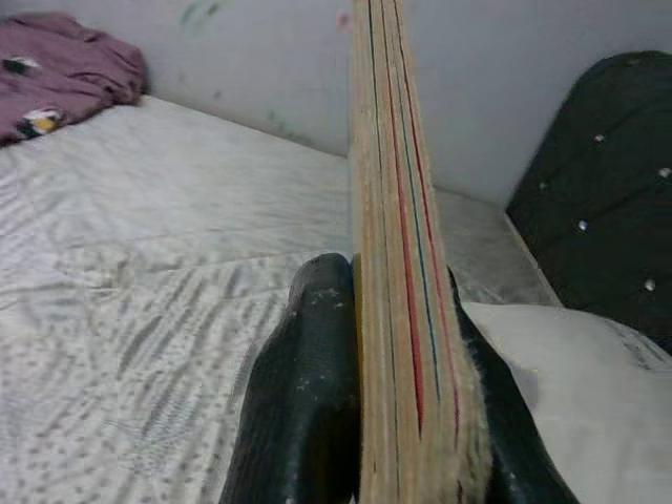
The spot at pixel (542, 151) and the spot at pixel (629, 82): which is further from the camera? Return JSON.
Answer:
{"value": "spot at pixel (542, 151)"}
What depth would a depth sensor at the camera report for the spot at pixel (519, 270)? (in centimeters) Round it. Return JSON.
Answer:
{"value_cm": 106}
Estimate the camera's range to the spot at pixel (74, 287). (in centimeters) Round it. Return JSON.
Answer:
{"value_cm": 60}
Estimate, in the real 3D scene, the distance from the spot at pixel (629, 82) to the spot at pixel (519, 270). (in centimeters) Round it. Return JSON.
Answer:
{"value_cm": 50}
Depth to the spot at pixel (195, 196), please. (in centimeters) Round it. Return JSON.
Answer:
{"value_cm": 90}
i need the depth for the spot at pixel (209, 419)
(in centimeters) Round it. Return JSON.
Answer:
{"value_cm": 49}
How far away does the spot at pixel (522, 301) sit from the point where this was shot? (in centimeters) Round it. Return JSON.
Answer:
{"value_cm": 94}
